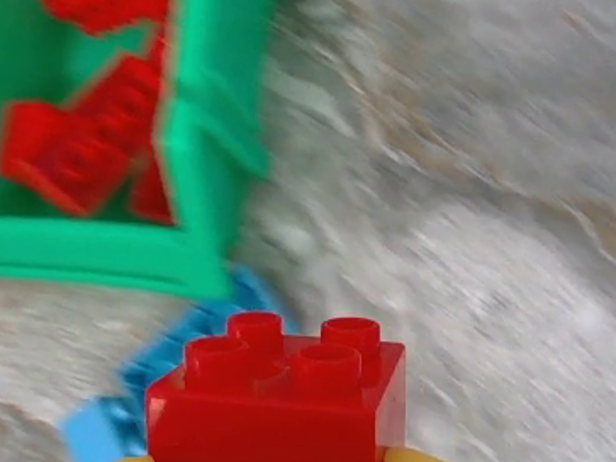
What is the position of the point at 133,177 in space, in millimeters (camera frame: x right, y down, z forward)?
(-72, -22, 269)

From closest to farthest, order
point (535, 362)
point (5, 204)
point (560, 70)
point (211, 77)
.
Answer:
1. point (211, 77)
2. point (535, 362)
3. point (560, 70)
4. point (5, 204)

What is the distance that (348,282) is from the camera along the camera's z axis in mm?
250

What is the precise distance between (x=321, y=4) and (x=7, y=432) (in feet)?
0.75

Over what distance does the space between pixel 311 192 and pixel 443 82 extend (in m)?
0.07

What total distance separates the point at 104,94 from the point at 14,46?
0.05 m

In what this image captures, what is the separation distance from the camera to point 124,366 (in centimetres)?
26.8

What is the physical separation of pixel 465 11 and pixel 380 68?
1.53 inches

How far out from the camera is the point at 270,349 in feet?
0.31

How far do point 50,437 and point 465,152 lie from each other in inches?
8.02

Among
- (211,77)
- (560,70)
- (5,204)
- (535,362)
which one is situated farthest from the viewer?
(5,204)

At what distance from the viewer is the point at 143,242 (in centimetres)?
22.6

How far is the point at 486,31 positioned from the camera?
25.9 centimetres

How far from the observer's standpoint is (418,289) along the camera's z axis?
9.56 inches

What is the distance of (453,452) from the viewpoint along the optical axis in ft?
0.74

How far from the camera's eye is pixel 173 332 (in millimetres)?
241

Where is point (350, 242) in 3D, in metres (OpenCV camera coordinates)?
(0.016, 0.004, 0.254)

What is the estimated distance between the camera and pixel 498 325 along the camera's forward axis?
23.3 centimetres

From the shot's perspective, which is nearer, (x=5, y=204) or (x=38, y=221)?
(x=38, y=221)

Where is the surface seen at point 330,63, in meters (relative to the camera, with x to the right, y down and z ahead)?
(0.009, -0.069, 0.274)

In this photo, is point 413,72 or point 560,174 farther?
point 413,72

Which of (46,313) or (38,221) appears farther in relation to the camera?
(46,313)

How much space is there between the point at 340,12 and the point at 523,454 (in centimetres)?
18.3
